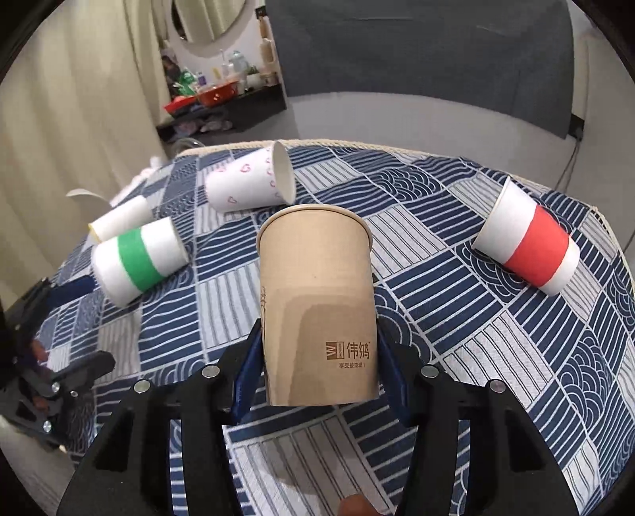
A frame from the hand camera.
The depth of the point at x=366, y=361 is 8.9 centimeters.
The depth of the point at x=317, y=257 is 10.2 centimeters.
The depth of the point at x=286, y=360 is 9.0 centimeters.
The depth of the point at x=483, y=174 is 25.2 centimeters.
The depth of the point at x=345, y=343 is 8.8 centimeters.
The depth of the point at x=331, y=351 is 8.7 centimeters.
